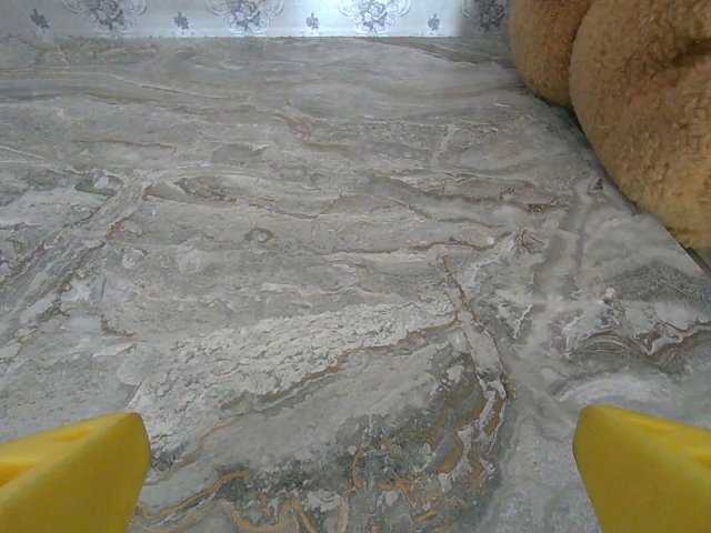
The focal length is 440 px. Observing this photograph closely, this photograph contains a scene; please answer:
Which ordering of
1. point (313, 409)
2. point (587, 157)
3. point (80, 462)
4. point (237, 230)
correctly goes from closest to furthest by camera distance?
point (80, 462) < point (313, 409) < point (237, 230) < point (587, 157)

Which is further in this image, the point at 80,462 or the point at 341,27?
the point at 341,27

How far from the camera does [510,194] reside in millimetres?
263

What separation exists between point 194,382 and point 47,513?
0.107 m

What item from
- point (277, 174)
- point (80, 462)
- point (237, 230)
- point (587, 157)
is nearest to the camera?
point (80, 462)

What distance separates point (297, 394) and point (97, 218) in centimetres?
15.1

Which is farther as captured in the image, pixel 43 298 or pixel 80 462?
pixel 43 298

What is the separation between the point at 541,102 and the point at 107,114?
324 mm

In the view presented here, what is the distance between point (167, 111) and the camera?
305 mm

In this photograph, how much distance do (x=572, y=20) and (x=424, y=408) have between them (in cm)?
26.9

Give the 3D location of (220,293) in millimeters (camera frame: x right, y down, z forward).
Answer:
(-64, 12, 202)

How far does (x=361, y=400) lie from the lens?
0.560 ft

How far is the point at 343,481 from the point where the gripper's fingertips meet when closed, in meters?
0.070

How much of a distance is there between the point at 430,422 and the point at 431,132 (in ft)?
0.684

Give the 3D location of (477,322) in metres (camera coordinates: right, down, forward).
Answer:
(0.055, 0.025, 0.198)

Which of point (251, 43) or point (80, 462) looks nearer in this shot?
point (80, 462)

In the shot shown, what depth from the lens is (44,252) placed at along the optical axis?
0.697 ft

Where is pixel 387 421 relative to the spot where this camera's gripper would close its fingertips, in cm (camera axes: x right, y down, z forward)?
(1.0, 2.4, 7.2)

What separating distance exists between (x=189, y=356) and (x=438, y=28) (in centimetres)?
39.0

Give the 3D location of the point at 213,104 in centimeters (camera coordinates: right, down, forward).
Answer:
(-10.4, -11.8, 31.4)

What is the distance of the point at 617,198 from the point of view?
26.6 cm

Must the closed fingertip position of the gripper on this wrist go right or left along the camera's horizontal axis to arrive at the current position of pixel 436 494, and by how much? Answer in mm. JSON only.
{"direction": "right", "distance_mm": 26}

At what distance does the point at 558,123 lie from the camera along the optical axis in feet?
1.059

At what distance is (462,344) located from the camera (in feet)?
0.624

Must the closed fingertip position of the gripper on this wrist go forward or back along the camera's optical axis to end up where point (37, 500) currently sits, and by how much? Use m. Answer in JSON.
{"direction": "back", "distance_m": 0.029}

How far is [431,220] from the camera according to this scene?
0.243 meters

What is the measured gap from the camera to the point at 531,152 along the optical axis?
0.295 m
